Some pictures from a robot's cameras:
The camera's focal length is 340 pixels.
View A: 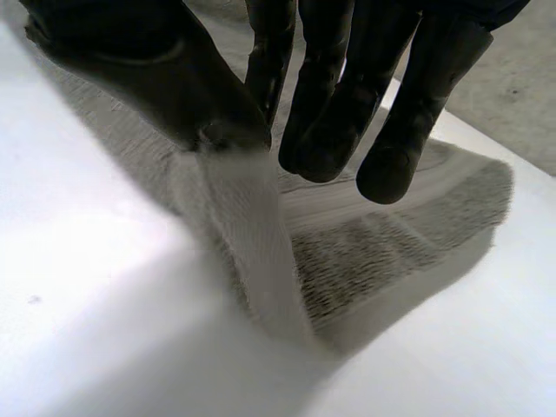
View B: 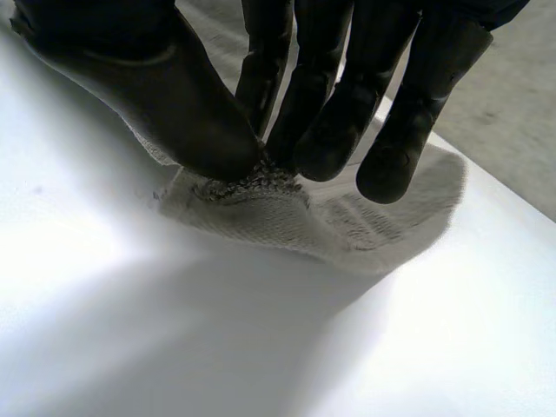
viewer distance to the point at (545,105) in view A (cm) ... 52.9
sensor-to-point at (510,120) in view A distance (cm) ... 56.3
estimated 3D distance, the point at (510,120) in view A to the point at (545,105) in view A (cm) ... 4.8
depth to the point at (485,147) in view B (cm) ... 61.0
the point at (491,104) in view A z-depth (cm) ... 57.3
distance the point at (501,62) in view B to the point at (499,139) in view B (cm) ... 12.9
